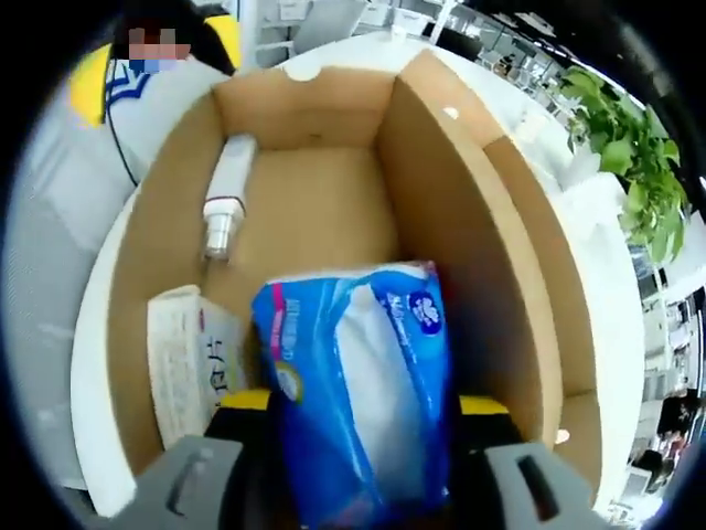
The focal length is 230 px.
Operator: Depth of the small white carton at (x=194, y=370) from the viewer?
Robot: 2.6 in from the camera.
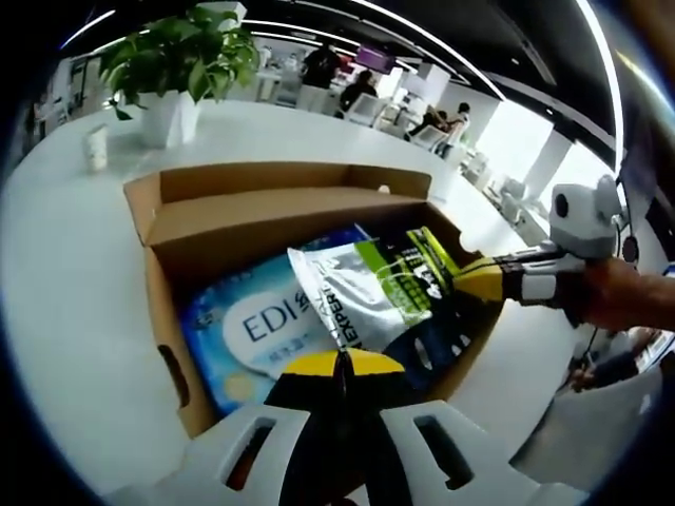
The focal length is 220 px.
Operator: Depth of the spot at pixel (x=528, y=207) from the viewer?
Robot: 114.9 in from the camera.
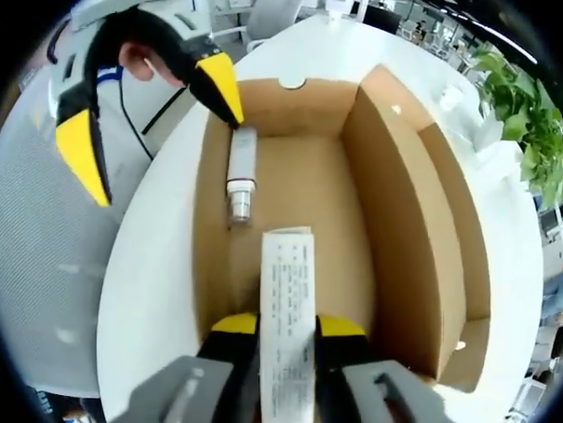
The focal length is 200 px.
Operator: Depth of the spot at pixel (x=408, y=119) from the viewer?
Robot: 8.7 in from the camera.
